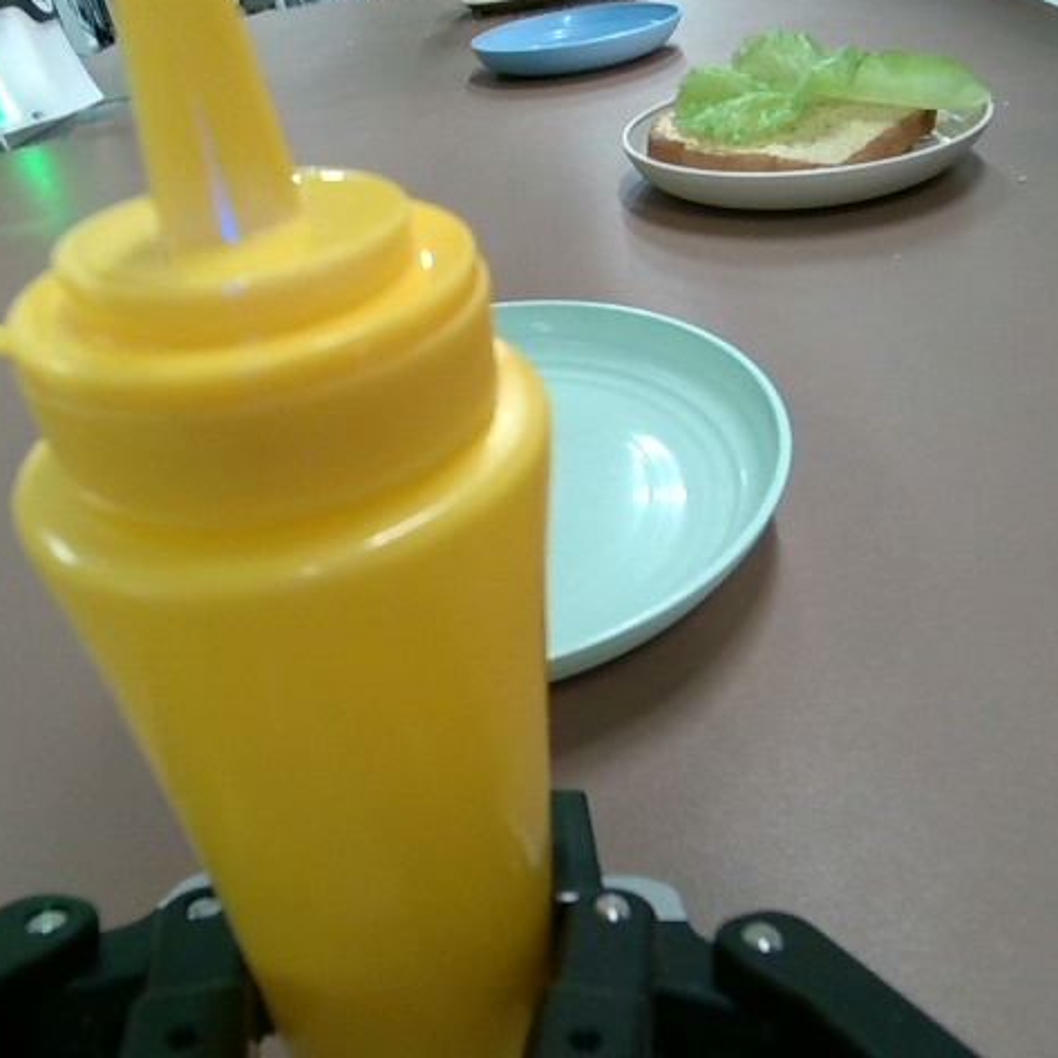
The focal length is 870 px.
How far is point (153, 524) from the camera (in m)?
0.069
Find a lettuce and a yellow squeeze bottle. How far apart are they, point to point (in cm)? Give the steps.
Lettuce: at (783, 72), depth ≈ 50.4 cm
Yellow squeeze bottle: at (280, 488), depth ≈ 6.7 cm
Difference in the image plane ≈ 31.7 cm
Depth difference = 50.4 - 6.7 = 43.7 cm
Distance = √(difference in the image plane² + depth difference²) = √(31.7² + 43.7²) = 54.0 cm
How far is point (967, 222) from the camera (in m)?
0.408
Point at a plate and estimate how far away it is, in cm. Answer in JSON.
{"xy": [669, 426], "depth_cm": 29.4}
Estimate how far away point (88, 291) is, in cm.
6.5
